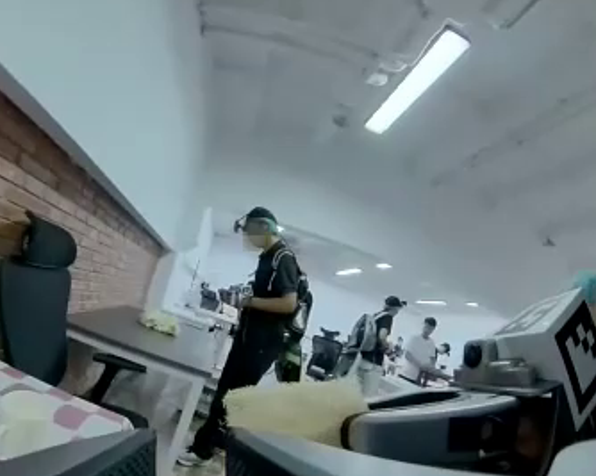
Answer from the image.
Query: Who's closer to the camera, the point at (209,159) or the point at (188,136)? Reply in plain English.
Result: Checking the point at (209,159) against the point at (188,136), the one with less depth is the point at (188,136).
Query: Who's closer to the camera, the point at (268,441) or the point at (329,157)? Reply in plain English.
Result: Checking the point at (268,441) against the point at (329,157), the one with less depth is the point at (268,441).
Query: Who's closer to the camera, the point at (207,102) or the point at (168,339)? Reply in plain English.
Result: Checking the point at (207,102) against the point at (168,339), the one with less depth is the point at (168,339).
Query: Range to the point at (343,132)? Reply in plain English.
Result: The distance from the camera to the point at (343,132) comes out to 3.22 metres.
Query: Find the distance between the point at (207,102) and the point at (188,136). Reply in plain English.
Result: The distance of the point at (207,102) from the point at (188,136) is about 0.65 metres.
